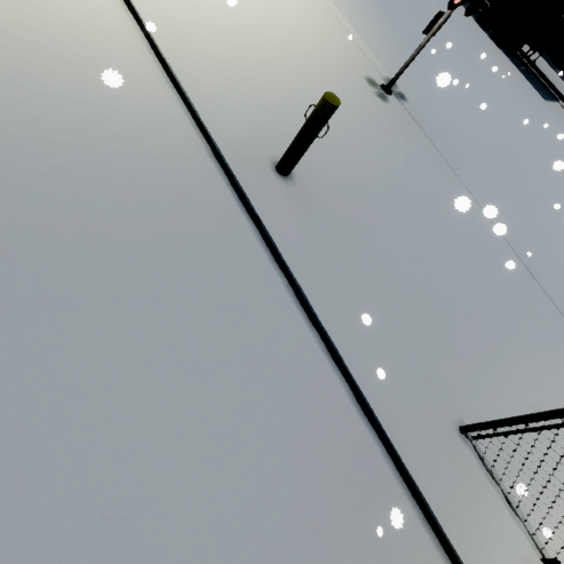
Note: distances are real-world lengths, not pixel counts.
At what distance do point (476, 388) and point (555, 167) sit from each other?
4.02 meters

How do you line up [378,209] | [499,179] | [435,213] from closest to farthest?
[378,209] → [435,213] → [499,179]

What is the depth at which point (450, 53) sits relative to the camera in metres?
12.1

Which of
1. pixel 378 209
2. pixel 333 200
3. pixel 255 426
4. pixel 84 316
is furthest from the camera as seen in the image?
pixel 378 209

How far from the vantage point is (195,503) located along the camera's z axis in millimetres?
2777

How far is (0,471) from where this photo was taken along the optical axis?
7.78 feet

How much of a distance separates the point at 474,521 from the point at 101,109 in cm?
575

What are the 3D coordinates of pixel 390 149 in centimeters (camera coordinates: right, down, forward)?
(194, -237, 637)

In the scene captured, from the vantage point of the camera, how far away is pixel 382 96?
7.23 meters

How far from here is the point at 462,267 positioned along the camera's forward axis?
571 cm

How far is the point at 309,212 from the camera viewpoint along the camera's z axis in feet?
15.0

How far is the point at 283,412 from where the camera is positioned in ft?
11.2

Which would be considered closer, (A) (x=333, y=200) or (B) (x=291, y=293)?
(B) (x=291, y=293)

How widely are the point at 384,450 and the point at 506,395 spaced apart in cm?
217

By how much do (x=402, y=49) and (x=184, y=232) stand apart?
9.67 meters

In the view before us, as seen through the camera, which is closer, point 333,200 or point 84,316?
point 84,316

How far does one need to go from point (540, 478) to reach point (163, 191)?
215 inches

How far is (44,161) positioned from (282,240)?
2.42 metres

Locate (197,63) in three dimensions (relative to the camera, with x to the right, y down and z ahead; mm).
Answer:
(-1156, -2993, 4875)

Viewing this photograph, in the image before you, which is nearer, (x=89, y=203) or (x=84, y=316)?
(x=84, y=316)

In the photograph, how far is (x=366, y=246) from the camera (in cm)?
480

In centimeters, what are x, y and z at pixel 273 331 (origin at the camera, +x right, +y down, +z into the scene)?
(-8, 49, 375)

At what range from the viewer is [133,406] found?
9.39 feet
